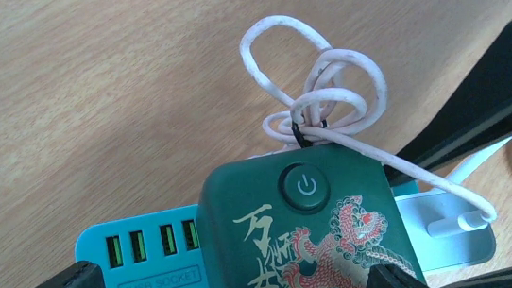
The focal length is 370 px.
Q1. Sliding the dark green cube plug at (x=296, y=225) straight sideways in the image until it meets the turquoise socket strip at (x=148, y=256), which direction would it travel: left or right?
A1. Left

Q2. To shift a digital zoom from framing the turquoise socket strip at (x=148, y=256) to framing the dark green cube plug at (x=296, y=225), which horizontal direction must the view pan in the image, right or left?
A2. Right

Q3. If someone said the turquoise socket strip at (x=148, y=256) is nearer the camera than the dark green cube plug at (x=296, y=225), would they be wrong or right?
A3. Wrong

Q4. Someone says the turquoise socket strip at (x=148, y=256) is farther from the camera than the dark green cube plug at (x=296, y=225). Are they right?
A4. Yes

